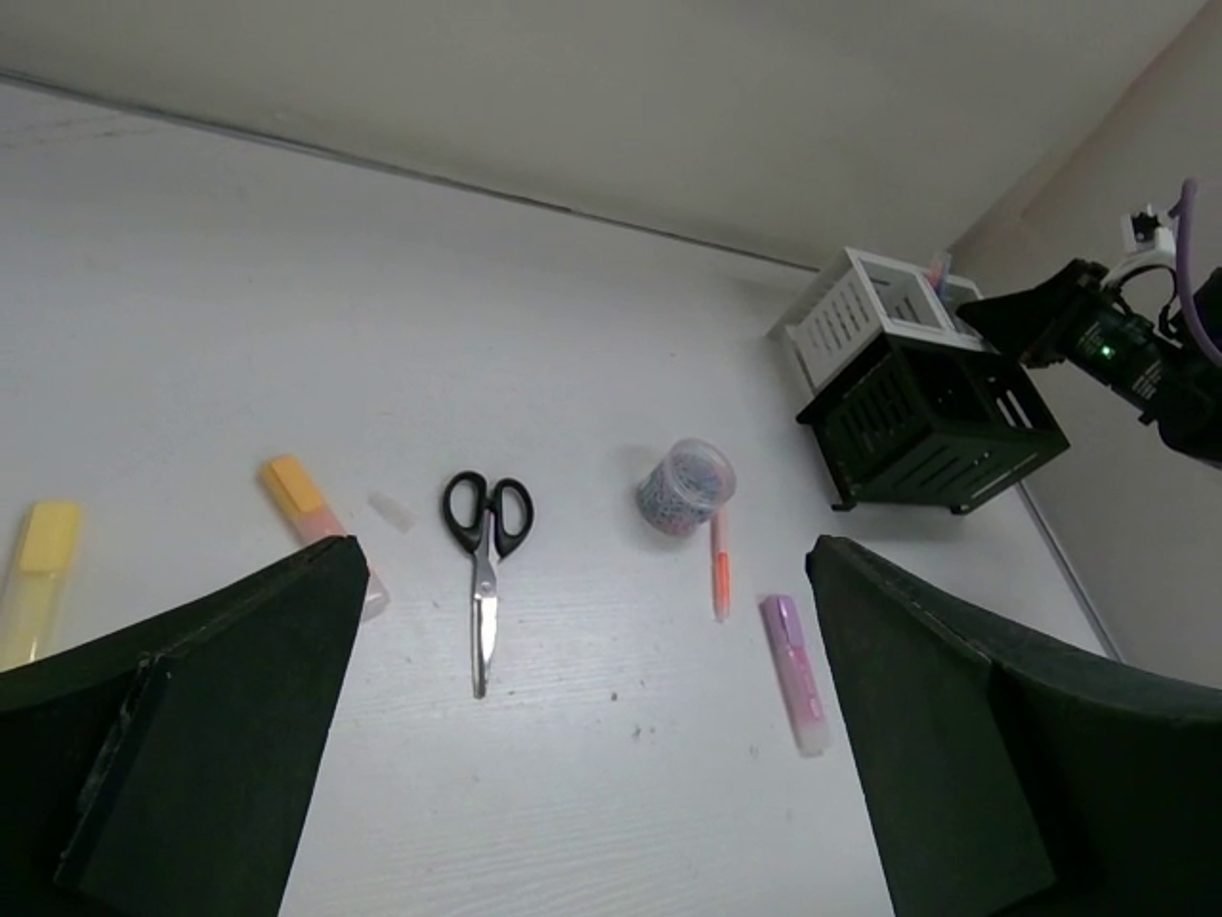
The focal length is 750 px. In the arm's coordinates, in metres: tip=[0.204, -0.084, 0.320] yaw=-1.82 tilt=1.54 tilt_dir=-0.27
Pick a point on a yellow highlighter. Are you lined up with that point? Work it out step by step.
Yellow highlighter: pixel (39, 575)
Where the gripper would land if it went straight down: (349, 842)
Error right in the picture ~ -0.178 m
Error up in the picture ~ 0.107 m
Picture right, in the arm's axes = (cos(yaw), sin(yaw)) = (cos(-1.82), sin(-1.82)) = (-0.247, -0.969)
Picture up, in the arm's axes = (-sin(yaw), cos(yaw)) = (0.969, -0.247)
Move = error right * picture right + error up * picture up = -0.178 * (-0.247, -0.969) + 0.107 * (0.969, -0.247) = (0.148, 0.146) m
Target = tip + move = (0.204, -0.084) + (0.148, 0.146) = (0.352, 0.062) m
Length of the move = sqrt(0.148**2 + 0.146**2) = 0.208 m
Lined up (within 0.02 m)? 0.208 >= 0.02, so no
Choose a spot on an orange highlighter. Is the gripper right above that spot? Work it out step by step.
Orange highlighter: pixel (306, 501)
Where the gripper would land if it went straight down: (349, 842)
Error right in the picture ~ -0.065 m
Error up in the picture ~ 0.184 m
Picture right, in the arm's axes = (cos(yaw), sin(yaw)) = (cos(-1.82), sin(-1.82)) = (-0.247, -0.969)
Picture up, in the arm's axes = (-sin(yaw), cos(yaw)) = (0.969, -0.247)
Move = error right * picture right + error up * picture up = -0.065 * (-0.247, -0.969) + 0.184 * (0.969, -0.247) = (0.194, 0.018) m
Target = tip + move = (0.204, -0.084) + (0.194, 0.018) = (0.398, -0.066) m
Length of the move = sqrt(0.194**2 + 0.018**2) = 0.195 m
Lined up (within 0.02 m)? 0.195 >= 0.02, so no
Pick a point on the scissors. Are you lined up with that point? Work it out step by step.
Scissors: pixel (482, 553)
Where the gripper would land if it went straight down: (349, 842)
Error right in the picture ~ 0.050 m
Error up in the picture ~ 0.180 m
Picture right, in the arm's axes = (cos(yaw), sin(yaw)) = (cos(-1.82), sin(-1.82)) = (-0.247, -0.969)
Picture up, in the arm's axes = (-sin(yaw), cos(yaw)) = (0.969, -0.247)
Move = error right * picture right + error up * picture up = 0.050 * (-0.247, -0.969) + 0.180 * (0.969, -0.247) = (0.162, -0.093) m
Target = tip + move = (0.204, -0.084) + (0.162, -0.093) = (0.366, -0.177) m
Length of the move = sqrt(0.162**2 + (-0.093)**2) = 0.187 m
Lined up (within 0.02 m)? 0.187 >= 0.02, so no
